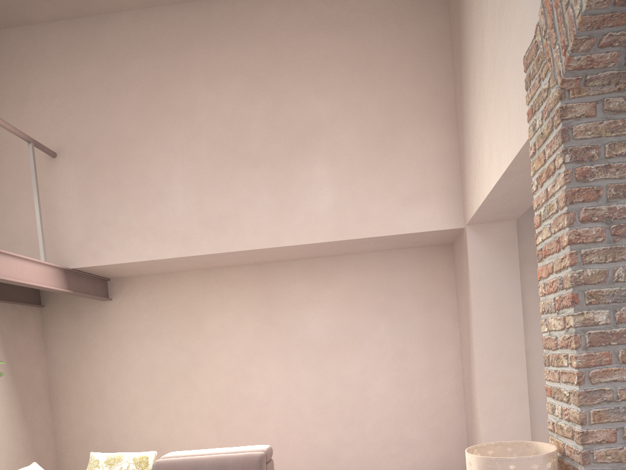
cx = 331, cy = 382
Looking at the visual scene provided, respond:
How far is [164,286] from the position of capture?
5.34 metres

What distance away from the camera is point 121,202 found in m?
4.63

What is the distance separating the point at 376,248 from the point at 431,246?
0.53m

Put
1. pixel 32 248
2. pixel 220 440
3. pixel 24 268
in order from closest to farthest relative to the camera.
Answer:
pixel 24 268 → pixel 32 248 → pixel 220 440

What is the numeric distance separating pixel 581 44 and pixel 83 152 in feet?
13.3

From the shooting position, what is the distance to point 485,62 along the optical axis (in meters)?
3.28

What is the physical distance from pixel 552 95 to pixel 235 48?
3.24 meters

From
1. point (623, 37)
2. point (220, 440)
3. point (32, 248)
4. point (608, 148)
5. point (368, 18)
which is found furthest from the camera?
point (220, 440)

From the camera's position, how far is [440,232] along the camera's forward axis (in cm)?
452

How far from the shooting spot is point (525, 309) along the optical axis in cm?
442

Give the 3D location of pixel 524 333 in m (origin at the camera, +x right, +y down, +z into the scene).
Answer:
(1.54, -0.40, 4.43)

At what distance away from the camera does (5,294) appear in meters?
4.92

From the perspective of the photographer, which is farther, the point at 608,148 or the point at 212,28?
the point at 212,28

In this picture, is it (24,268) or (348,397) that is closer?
(24,268)

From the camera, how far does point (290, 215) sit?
452 centimetres

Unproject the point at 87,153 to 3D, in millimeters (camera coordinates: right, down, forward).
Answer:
(-2038, -1913, 4627)

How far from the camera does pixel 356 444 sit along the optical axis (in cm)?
527

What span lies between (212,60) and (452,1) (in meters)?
1.92

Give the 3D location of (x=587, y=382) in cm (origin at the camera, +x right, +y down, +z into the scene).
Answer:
(100, 0, 216)

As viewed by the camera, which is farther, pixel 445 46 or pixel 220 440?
pixel 220 440

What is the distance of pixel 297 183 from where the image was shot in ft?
14.8

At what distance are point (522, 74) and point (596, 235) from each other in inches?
38.7

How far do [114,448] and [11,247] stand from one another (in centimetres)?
203
